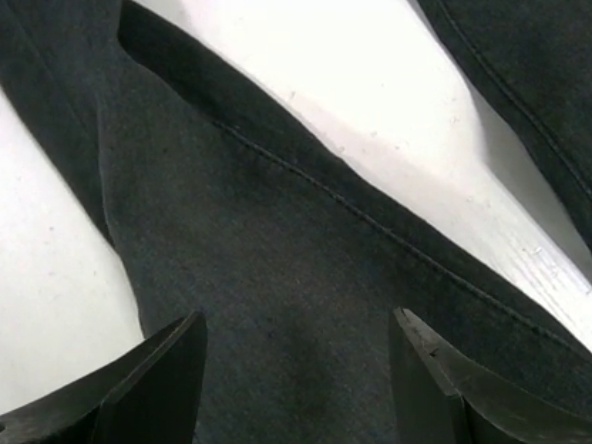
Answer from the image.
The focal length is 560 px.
Query: the camera and the spot at <293, 106> more than 20cm apart?
Result: Yes.
Query: Which of the two, the spot at <252, 219> or the spot at <90, 423>, is further from the camera?
Result: The spot at <252, 219>.
Query: Tell me if the spot at <147, 265> is nearer to the camera than 39cm.
Result: Yes.
Query: is the spot at <130, 77> more distant from the lens than the spot at <345, 372>
Result: Yes.
Query: Say how far the spot at <147, 265> is from the spot at <130, 77>. A rough figure will do.
Result: About 10cm.
